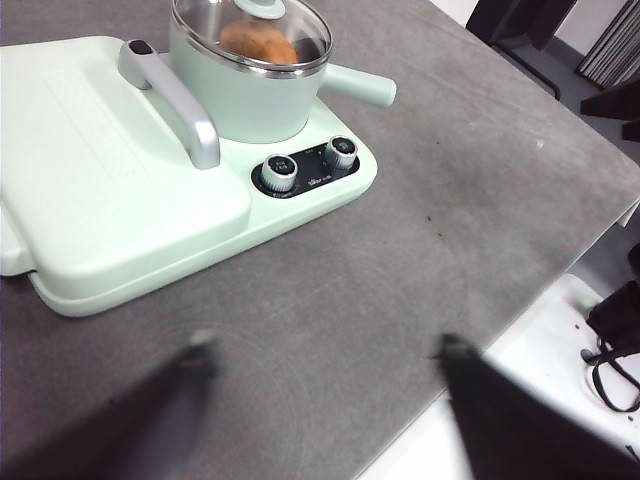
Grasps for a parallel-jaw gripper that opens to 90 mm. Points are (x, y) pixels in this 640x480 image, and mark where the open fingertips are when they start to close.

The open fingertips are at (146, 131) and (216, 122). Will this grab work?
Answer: Yes

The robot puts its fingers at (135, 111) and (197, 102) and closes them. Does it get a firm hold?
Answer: Yes

